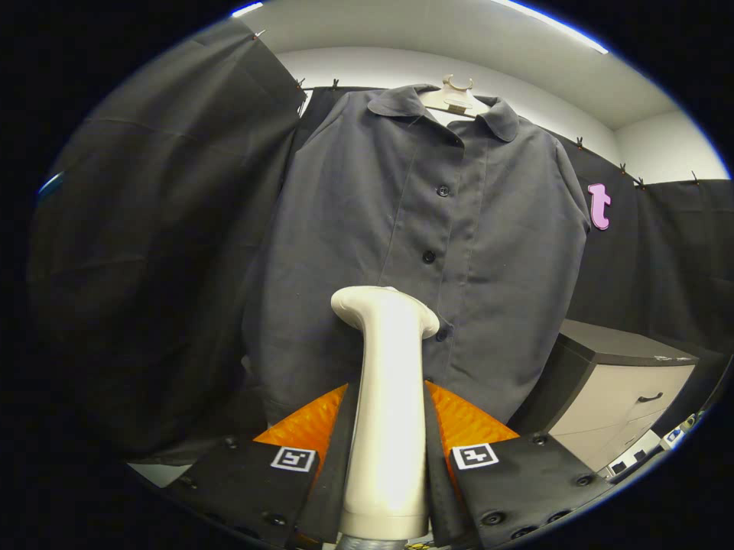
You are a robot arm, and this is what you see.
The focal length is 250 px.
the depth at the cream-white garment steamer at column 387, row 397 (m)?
0.099 m
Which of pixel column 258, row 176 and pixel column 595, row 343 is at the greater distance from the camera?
Pixel column 258, row 176
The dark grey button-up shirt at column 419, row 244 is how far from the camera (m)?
0.288 m
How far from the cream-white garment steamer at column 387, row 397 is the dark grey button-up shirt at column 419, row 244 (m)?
0.222 m
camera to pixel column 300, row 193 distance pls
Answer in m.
0.286 m
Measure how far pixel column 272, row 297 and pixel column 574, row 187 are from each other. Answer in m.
0.467 m
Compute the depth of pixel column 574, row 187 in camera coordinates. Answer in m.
0.263 m
